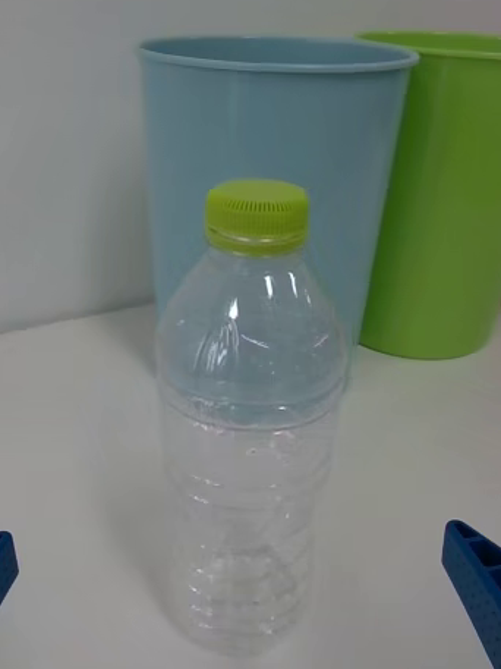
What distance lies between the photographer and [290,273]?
17.4cm

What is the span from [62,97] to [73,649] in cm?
36.3

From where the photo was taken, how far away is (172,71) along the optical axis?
0.292 meters

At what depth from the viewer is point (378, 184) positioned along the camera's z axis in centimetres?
34.7

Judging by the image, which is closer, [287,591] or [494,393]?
[287,591]

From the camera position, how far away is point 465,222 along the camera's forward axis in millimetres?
411

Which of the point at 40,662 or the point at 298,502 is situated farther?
the point at 40,662

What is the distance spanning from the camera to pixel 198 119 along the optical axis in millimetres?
299

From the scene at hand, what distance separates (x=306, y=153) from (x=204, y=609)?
0.741 feet

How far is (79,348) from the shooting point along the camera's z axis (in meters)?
0.468

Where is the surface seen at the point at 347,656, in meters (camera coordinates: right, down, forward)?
(0.044, 0.145, 0.248)

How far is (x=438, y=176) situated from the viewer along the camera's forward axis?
397mm

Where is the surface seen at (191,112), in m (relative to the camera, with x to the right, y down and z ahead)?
(-0.030, -0.112, 0.299)

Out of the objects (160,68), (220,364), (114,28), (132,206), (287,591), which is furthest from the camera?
(132,206)

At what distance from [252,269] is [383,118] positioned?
18.8 cm

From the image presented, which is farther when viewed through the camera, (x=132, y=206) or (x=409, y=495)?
(x=132, y=206)

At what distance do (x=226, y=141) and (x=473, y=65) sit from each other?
0.170 metres

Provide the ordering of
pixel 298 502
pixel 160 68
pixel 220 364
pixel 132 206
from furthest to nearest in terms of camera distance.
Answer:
pixel 132 206
pixel 160 68
pixel 298 502
pixel 220 364

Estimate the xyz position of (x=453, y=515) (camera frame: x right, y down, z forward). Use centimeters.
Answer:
(11.7, 10.4, 32.6)

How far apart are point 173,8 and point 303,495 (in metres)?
0.383

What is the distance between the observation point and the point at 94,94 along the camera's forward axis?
434mm

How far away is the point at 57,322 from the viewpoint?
502mm

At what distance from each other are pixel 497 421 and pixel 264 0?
36.6 centimetres
